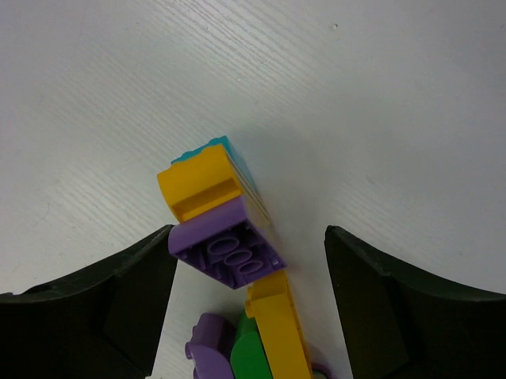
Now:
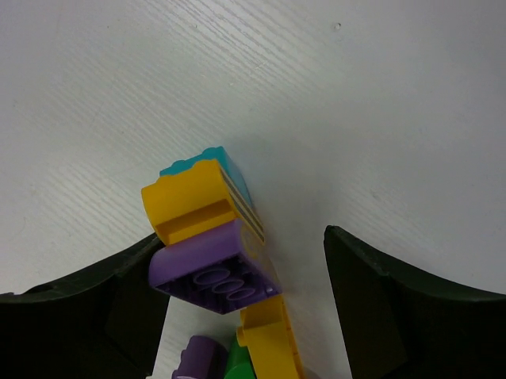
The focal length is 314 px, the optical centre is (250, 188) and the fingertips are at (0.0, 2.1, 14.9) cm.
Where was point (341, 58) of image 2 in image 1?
[338, 55]
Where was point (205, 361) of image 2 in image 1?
[215, 333]
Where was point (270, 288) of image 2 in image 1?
[275, 260]
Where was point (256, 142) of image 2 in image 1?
[261, 133]
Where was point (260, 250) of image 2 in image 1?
[265, 224]
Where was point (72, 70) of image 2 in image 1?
[94, 68]
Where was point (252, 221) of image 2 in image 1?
[257, 201]
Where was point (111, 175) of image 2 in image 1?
[128, 164]
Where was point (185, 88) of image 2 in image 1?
[197, 84]
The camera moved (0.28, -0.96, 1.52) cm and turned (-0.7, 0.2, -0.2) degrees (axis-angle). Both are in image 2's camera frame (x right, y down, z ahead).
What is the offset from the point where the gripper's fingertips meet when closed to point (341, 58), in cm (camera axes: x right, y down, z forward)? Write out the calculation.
Match in image 1: (338, 55)
Lens distortion: small
Without the rotation = (338, 55) rotated by (0.7, -0.2, 0.2) degrees = (338, 51)
Shift in y = 51 - 58 = -7 px, too small to triangulate
Depth: about 15.0 cm
Right of the camera = (x - centre x) * depth / focal length = (341 - 250) * 15.0 / 314 = 4.3 cm
Down from the camera = (y - centre y) * depth / focal length = (58 - 188) * 15.0 / 314 = -6.2 cm
From the fingertips = (right, down, depth) - fingertips = (4.3, -6.2, 15.0) - (0.0, 2.1, 14.9) = (4.3, -8.3, 0.1) cm
Would the fingertips close on that exact spot? no
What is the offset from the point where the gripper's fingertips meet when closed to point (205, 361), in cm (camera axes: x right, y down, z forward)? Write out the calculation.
Match in image 1: (215, 333)
Lens distortion: small
Without the rotation = (215, 333) rotated by (0.7, -0.2, 0.2) degrees = (214, 328)
Shift in y = 328 - 361 = -33 px
Pixels from centre = 328 - 188 = 140 px
Depth = (focal length * move down - pixels from centre * move ahead) / shift = (314 * (-0.96) - 140 * 1.52) / (-33) = (-301.44 - 212.8) / (-33) = -514.24 / (-33) = 15.6 cm
Right of the camera = (x - centre x) * depth / focal length = (205 - 250) * 15.6 / 314 = -2.2 cm
Down from the camera = (y - centre y) * depth / focal length = (361 - 188) * 15.6 / 314 = 8.6 cm
From the fingertips = (right, down, depth) - fingertips = (-2.2, 8.6, 15.6) - (0.0, 2.1, 14.9) = (-2.2, 6.5, 0.7) cm
Would the fingertips close on that exact spot? no
